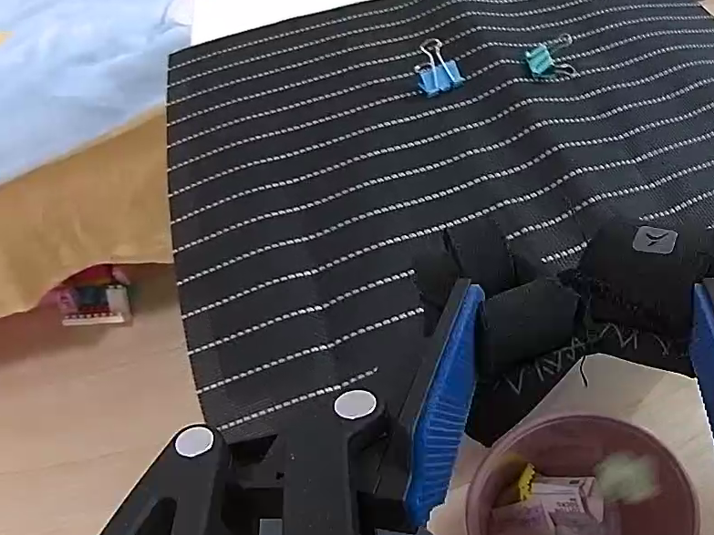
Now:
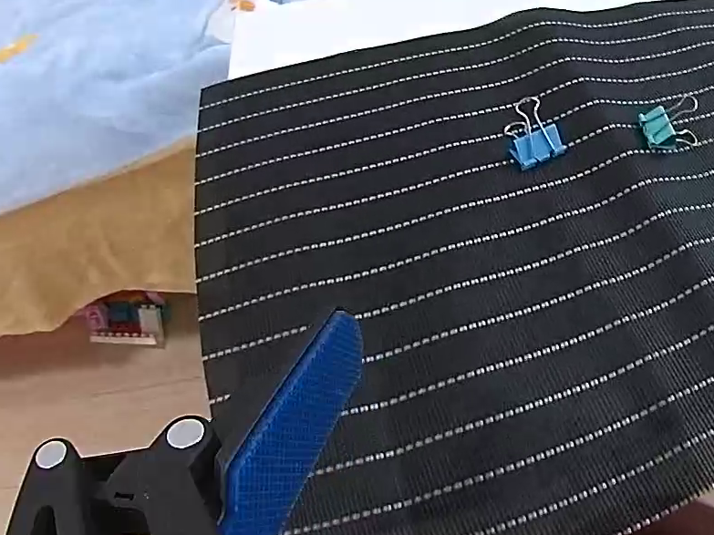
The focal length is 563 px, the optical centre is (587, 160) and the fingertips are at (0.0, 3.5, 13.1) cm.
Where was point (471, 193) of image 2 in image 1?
[385, 117]
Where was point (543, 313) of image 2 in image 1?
[435, 202]
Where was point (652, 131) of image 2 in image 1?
[535, 64]
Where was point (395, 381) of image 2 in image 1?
[324, 273]
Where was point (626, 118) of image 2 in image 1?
[515, 56]
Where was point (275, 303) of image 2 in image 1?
[233, 224]
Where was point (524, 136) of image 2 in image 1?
[429, 71]
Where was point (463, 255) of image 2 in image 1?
[375, 163]
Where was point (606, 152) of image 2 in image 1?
[496, 81]
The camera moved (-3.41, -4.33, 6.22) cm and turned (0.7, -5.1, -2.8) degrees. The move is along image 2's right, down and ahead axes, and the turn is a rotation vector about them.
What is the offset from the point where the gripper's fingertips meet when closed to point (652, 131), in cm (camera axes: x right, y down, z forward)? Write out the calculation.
Same point in image 1: (535, 64)
Lens distortion: small
Corrected for the turn = (535, 64) rotated by (-0.7, 5.1, 2.8) degrees = (590, 70)
Disparity in x = 590 - 652 = -62 px
Pixels from centre = 590 - 587 = 3 px
Depth = (focal length * move right - pixels from centre * move ahead) / disparity = (563 * (-3.41) - 3 * 6.22) / (-62) = (-1919.83 - 18.66) / (-62) = -1938.49 / (-62) = 31.3 cm
Right of the camera = (x - centre x) * depth / focal length = (652 - 587) * 31.3 / 563 = 3.6 cm
Down from the camera = (y - centre y) * depth / focal length = (131 - 160) * 31.3 / 563 = -1.6 cm
From the fingertips = (right, down, depth) - fingertips = (3.6, -1.6, 31.3) - (0.0, 3.5, 13.1) = (3.6, -5.1, 18.2) cm
Would the fingertips close on that exact spot? no
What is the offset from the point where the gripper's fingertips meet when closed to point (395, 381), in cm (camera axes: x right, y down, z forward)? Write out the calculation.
Same point in image 1: (324, 273)
Lens distortion: too large to triangulate
Depth by eye ~ 19.9 cm
Right of the camera ~ -7.5 cm
Down from the camera ~ 8.6 cm
From the fingertips = (right, down, depth) - fingertips = (-7.5, 8.6, 19.9) - (0.0, 3.5, 13.1) = (-7.5, 5.1, 6.8) cm
Would the fingertips close on that exact spot? no
